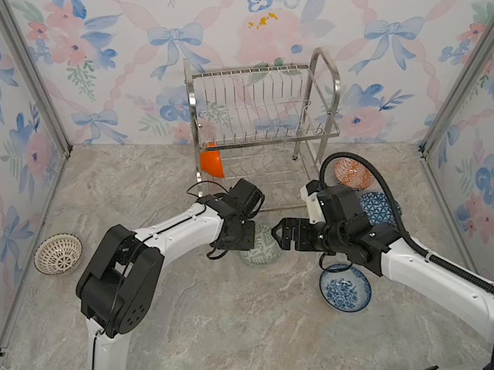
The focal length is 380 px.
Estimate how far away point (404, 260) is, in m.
0.560
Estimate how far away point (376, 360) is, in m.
0.825
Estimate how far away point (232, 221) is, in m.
0.695
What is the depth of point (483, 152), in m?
1.003
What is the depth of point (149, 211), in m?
1.077
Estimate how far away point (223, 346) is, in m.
0.844
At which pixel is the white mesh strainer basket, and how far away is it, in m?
(57, 253), 0.967 m
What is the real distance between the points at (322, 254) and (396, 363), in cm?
31.7
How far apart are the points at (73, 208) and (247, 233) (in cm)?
53.0
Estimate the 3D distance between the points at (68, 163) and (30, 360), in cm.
60.4
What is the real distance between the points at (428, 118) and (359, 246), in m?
0.762
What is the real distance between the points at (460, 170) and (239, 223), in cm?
75.4
